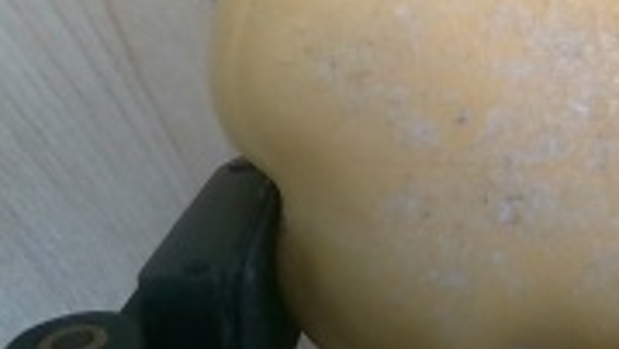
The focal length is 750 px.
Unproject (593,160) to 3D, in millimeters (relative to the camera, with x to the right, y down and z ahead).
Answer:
(27, -1, 68)

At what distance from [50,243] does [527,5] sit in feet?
0.297

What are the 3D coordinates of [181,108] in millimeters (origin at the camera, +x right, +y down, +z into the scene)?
(-19, -10, 124)

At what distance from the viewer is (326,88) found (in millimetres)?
70

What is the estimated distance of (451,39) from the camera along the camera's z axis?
6.7 cm

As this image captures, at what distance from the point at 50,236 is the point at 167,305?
0.212 ft

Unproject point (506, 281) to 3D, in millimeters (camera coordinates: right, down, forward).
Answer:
(19, 10, 71)

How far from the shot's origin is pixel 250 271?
7.2 cm

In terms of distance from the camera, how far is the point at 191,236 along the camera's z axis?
3.00 inches

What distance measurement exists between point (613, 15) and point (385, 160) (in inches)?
1.00

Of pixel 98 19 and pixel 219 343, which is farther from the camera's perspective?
pixel 98 19

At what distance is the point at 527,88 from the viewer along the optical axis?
0.221 ft

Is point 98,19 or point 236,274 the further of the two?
point 98,19

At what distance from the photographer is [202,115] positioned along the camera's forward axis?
4.88 inches

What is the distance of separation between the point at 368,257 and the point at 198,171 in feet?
0.190

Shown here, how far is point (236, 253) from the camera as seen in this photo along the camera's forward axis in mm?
72

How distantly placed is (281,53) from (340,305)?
2.6 centimetres

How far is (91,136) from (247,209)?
0.053m

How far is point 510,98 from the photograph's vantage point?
0.068m

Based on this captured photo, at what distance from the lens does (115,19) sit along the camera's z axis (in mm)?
122
